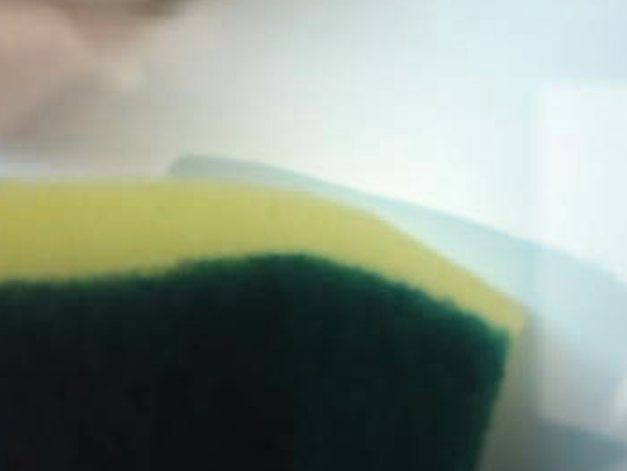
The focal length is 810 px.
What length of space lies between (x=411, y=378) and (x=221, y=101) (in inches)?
1.64

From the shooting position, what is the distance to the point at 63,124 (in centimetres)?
11.6

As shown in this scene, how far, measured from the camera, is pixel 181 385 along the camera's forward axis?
0.086 m

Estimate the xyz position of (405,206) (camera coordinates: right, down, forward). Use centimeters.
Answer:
(1.1, -0.3, 9.4)

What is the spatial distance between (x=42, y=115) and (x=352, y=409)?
6.3cm

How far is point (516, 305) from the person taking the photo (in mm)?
88

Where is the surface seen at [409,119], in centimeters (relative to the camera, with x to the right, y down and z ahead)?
(1.1, -1.3, 9.1)

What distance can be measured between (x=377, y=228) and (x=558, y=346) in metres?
0.025

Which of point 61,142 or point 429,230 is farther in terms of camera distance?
point 61,142

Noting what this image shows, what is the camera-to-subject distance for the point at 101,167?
115 mm

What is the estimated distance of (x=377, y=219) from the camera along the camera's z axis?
9.6 cm

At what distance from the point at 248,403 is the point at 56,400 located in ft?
0.064

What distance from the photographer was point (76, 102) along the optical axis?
11.4 cm

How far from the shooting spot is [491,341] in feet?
0.287

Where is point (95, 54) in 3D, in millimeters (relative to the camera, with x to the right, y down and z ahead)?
(-29, -24, 112)

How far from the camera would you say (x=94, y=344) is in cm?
8.8

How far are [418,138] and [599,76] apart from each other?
2.1cm

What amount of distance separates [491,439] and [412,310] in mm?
17

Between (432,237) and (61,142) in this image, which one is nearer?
(432,237)

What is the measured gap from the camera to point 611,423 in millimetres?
83
